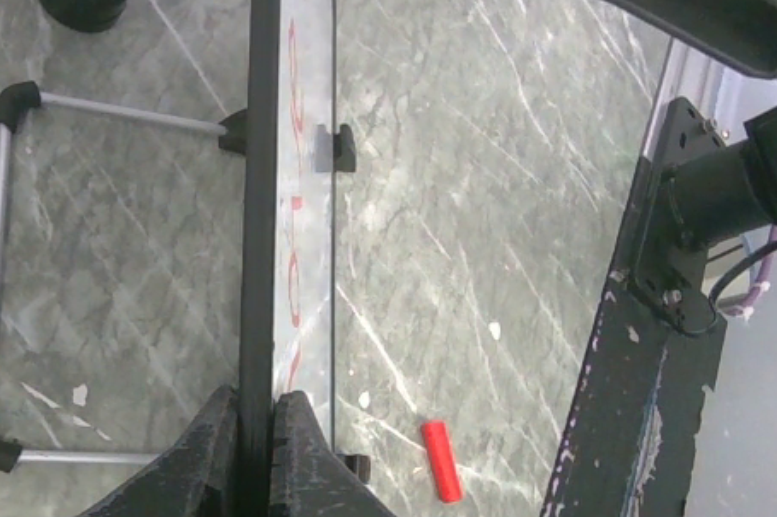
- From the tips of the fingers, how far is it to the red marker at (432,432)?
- Approximately 24.3cm.
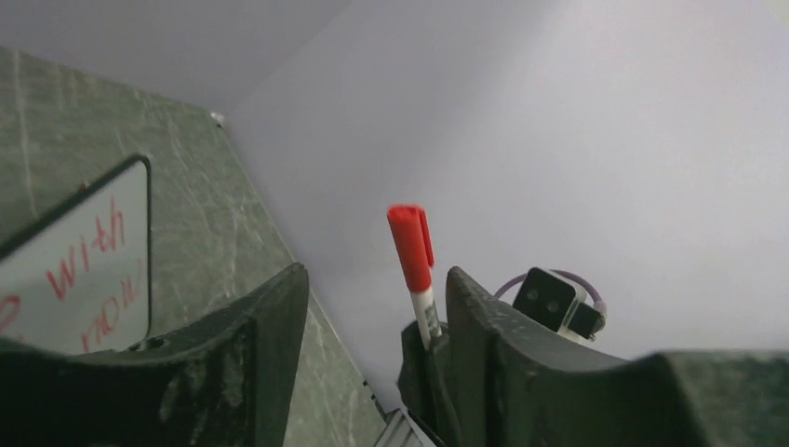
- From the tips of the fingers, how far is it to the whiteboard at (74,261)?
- Approximately 22.0cm.
